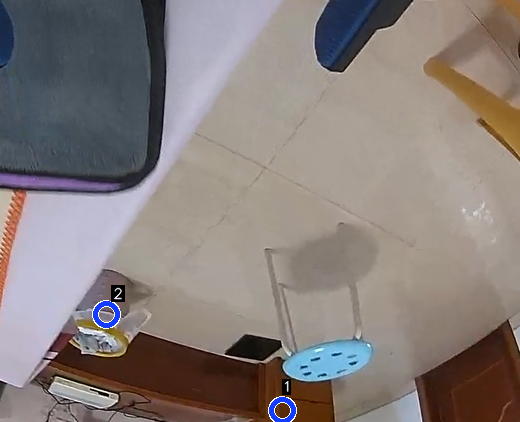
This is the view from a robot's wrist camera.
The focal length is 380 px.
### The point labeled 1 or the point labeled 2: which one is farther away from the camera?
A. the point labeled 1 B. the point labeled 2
A

